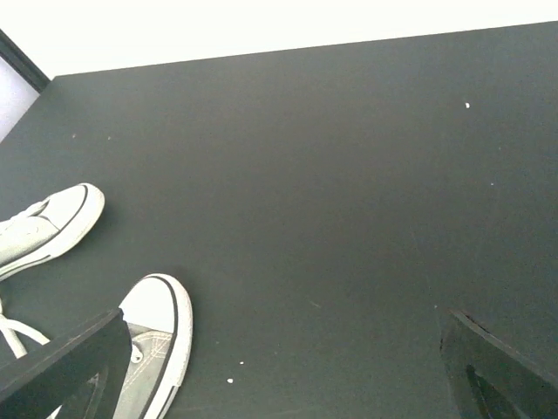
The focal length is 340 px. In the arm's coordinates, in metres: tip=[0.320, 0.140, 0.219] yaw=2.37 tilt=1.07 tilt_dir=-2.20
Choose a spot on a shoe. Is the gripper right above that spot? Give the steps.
Shoe: at (44, 231)
Where the gripper would land: (351, 401)
Error right in the picture ≈ -0.343 m
Error up in the picture ≈ 0.182 m
Picture right, in the arm's axes = (cos(yaw), sin(yaw)) = (cos(2.37), sin(2.37)) = (-0.717, 0.697)
Picture up, in the arm's axes = (-sin(yaw), cos(yaw)) = (-0.697, -0.717)
Move = error right × picture right + error up × picture up = -0.343 × (-0.717, 0.697) + 0.182 × (-0.697, -0.717) = (0.119, -0.370) m
New position = tip + move = (0.320, 0.140) + (0.119, -0.370) = (0.439, -0.230) m
Length of the move = √(0.119² + (-0.370)²) = 0.389 m
Lined up (within 0.02 m)? 0.389 ≥ 0.02, so no
